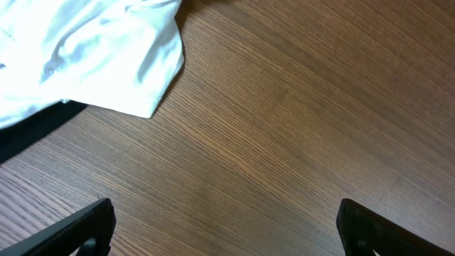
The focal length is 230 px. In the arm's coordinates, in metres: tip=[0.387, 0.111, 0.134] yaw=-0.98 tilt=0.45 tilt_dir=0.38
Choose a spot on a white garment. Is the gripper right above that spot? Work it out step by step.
White garment: pixel (90, 50)
Going straight down, the gripper lands at: (212, 158)
Error right in the image ~ -0.104 m
Error up in the image ~ 0.096 m
Image right, in the arm's axes = (cos(yaw), sin(yaw)) = (cos(-0.98), sin(-0.98)) = (0.557, -0.830)
Image up, in the arm's axes = (-sin(yaw), cos(yaw)) = (0.830, 0.557)
Move = error right * image right + error up * image up = -0.104 * (0.557, -0.830) + 0.096 * (0.830, 0.557) = (0.022, 0.140) m
Goal = tip + move = (0.387, 0.111) + (0.022, 0.140) = (0.409, 0.251) m
Length of the move = sqrt(0.022**2 + 0.140**2) = 0.142 m
Lined up (within 0.02 m)? 0.142 >= 0.02, so no
